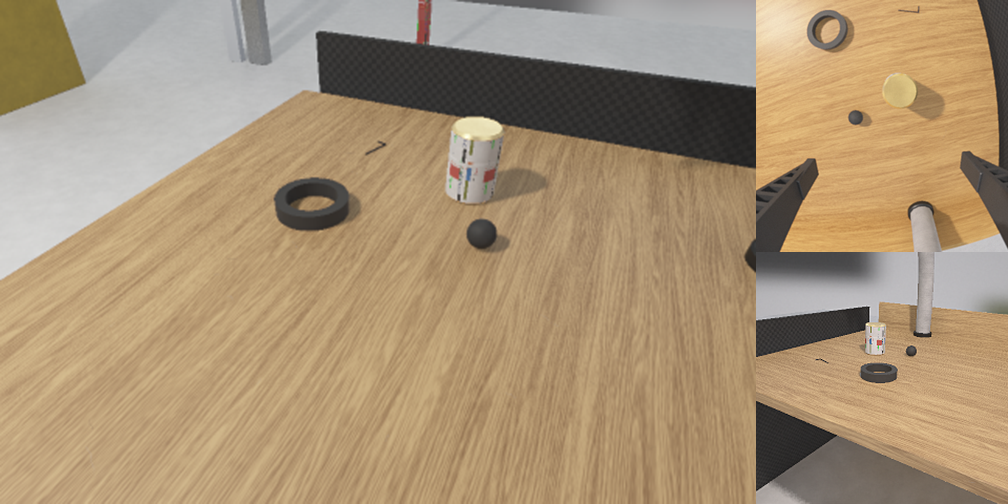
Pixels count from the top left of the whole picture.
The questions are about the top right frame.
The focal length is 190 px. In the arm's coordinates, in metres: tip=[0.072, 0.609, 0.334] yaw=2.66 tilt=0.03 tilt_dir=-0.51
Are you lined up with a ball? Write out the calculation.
Ball: pixel (855, 117)
Spot straight below the gripper: (889, 100)
Gap right in the image ≈ -0.087 m
Gap up in the image ≈ -0.049 m
Image right, in the arm's axes = (cos(yaw), sin(yaw)) = (cos(2.66), sin(2.66)) = (-0.886, 0.463)
Image up, in the arm's axes = (-sin(yaw), cos(yaw)) = (-0.463, -0.886)
Move = gap right × image right + gap up × image up = -0.087 × (-0.886, 0.463) + (-0.049) × (-0.463, -0.886) = (0.100, 0.003) m
Target = tip + move = (0.072, 0.609) + (0.100, 0.003) = (0.172, 0.612) m
Length of the move = √(0.100² + 0.003²) = 0.100 m
Lined up (within 0.02 m)? 0.100 ≥ 0.02, so no
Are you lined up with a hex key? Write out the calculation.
Hex key: pixel (910, 11)
Spot straight below the gripper: (889, 100)
Gap right in the image ≈ 0.067 m
Gap up in the image ≈ 0.220 m
Image right, in the arm's axes = (cos(yaw), sin(yaw)) = (cos(2.66), sin(2.66)) = (-0.886, 0.463)
Image up, in the arm's axes = (-sin(yaw), cos(yaw)) = (-0.463, -0.886)
Move = gap right × image right + gap up × image up = 0.067 × (-0.886, 0.463) + 0.220 × (-0.463, -0.886) = (-0.161, -0.164) m
Target = tip + move = (0.072, 0.609) + (-0.161, -0.164) = (-0.089, 0.445) m
Length of the move = √((-0.161)² + (-0.164)²) = 0.230 m
Lined up (within 0.02 m)? 0.230 ≥ 0.02, so no
